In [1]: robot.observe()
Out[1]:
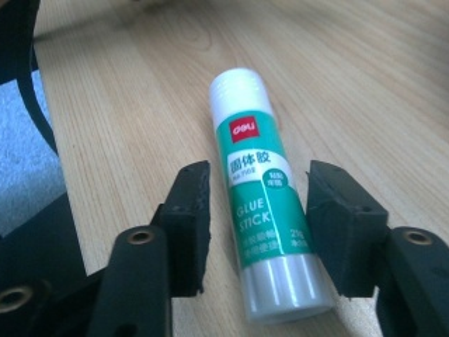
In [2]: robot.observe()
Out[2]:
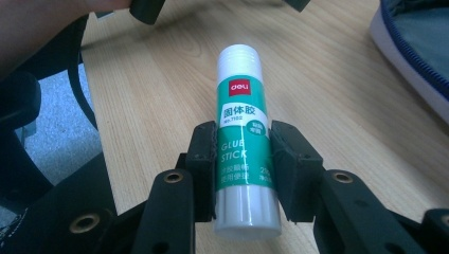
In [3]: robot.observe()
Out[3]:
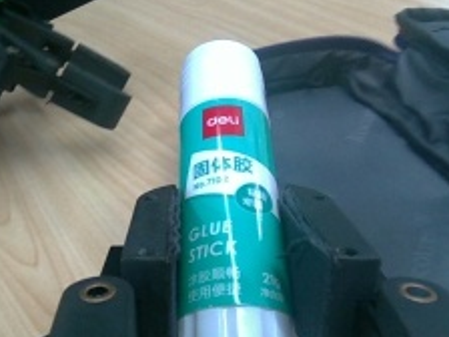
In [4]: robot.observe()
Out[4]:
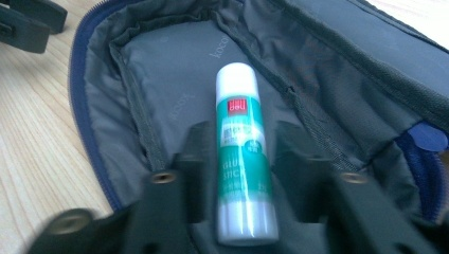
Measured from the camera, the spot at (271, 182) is 8.8 centimeters away.
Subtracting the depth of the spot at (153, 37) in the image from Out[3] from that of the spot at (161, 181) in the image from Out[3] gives -12.4 centimeters.
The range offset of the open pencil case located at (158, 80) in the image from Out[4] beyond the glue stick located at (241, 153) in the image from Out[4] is 7.5 centimeters.
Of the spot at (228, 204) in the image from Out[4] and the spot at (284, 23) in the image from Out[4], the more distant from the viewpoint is the spot at (284, 23) in the image from Out[4].
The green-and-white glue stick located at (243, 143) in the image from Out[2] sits 8.9 centimeters from the camera.
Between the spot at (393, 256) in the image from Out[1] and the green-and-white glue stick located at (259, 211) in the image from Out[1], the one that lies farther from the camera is the green-and-white glue stick located at (259, 211) in the image from Out[1].
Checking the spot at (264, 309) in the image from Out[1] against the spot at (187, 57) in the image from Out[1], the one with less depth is the spot at (264, 309) in the image from Out[1].
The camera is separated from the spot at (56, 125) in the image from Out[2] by 102.6 centimeters.
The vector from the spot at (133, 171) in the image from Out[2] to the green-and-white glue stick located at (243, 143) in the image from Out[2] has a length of 8.9 centimeters.
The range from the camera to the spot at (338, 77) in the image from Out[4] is 13.0 centimeters.
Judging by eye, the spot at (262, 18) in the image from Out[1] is 19.1 centimeters from the camera.
